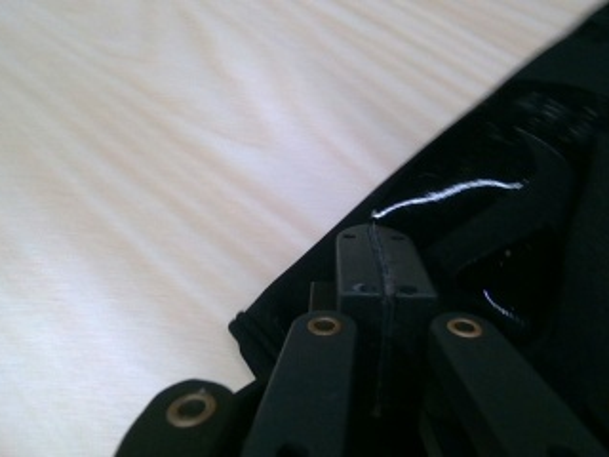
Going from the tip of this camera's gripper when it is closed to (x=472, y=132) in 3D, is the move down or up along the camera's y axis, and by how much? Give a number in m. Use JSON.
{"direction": "up", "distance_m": 0.035}

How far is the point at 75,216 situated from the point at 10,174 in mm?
28

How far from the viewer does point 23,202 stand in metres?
0.133

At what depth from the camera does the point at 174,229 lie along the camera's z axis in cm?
12.6

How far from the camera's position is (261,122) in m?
0.138

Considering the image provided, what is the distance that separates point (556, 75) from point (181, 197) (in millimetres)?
126

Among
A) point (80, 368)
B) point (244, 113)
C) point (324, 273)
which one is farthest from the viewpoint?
point (244, 113)

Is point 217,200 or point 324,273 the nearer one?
point 324,273

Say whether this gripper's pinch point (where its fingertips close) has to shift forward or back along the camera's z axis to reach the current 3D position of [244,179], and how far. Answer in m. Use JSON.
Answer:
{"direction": "forward", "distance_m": 0.019}

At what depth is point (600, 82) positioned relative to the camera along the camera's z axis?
0.127 m

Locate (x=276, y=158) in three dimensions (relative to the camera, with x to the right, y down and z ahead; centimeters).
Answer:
(-0.9, -2.2, 13.2)

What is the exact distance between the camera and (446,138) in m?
0.121

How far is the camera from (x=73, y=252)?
0.413 feet

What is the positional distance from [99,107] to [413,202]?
0.110 m

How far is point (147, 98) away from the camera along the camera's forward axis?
0.144m

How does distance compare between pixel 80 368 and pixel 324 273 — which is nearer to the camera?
pixel 324 273

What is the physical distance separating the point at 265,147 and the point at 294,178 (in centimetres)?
1.5

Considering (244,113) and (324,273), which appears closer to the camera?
(324,273)

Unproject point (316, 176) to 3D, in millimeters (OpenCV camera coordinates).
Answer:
(4, -16, 129)

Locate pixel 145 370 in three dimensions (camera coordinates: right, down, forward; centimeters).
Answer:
(-4.2, 3.8, 11.3)

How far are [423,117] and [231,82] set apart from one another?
0.067m

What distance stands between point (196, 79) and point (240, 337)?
0.301 ft

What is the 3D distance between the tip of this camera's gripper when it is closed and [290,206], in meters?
0.028

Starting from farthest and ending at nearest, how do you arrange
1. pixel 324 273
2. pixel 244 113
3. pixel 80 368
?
pixel 244 113 → pixel 80 368 → pixel 324 273

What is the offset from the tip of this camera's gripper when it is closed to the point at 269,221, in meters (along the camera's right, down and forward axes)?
(-0.026, -0.008, 0.013)

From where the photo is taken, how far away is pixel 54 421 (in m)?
0.110

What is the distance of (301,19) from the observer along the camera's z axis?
15.3 centimetres
